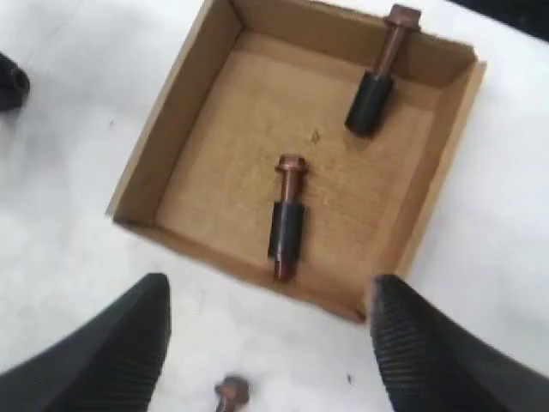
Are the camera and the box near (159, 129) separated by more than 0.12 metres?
yes
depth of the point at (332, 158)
Estimated at 0.260 metres.
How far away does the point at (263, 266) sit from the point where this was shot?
Somewhere near 0.251 metres.
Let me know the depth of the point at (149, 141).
0.235 metres, roughly.
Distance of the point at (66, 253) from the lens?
Around 0.267 metres.
